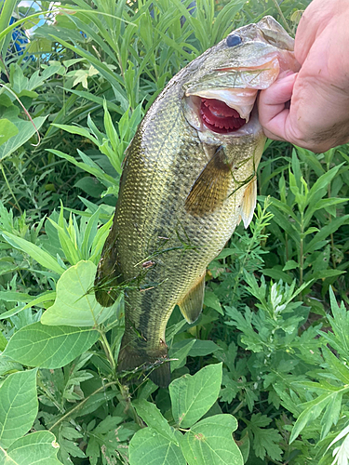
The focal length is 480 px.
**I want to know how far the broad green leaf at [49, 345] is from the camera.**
About 54.8 centimeters from the camera.

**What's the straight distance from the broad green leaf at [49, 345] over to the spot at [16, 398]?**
I get 6.8 centimeters.

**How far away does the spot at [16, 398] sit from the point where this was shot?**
The camera is 50.4 centimeters from the spot at [16, 398].

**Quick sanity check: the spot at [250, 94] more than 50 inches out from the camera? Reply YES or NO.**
NO

